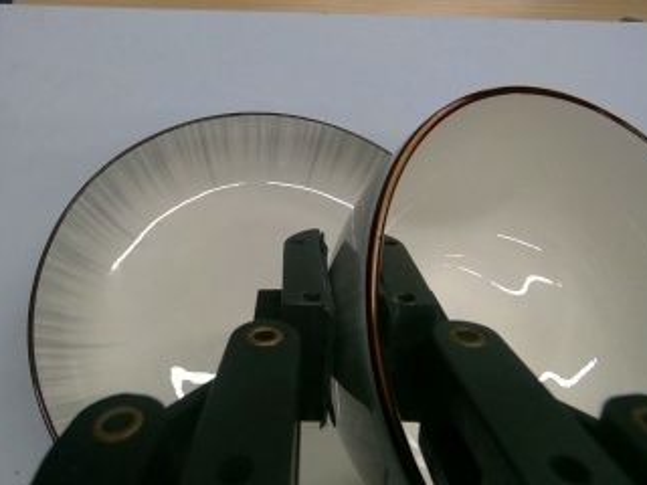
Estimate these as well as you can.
What is the depth value of the plate located at (170, 263)? (in inches) Number only.

7.5

Need the closer of the spot at (601, 285) and the spot at (9, 106) to the camera.

spot at (601, 285)

Which lies at the greater depth: the spot at (229, 122) or the spot at (571, 342)?

spot at (229, 122)

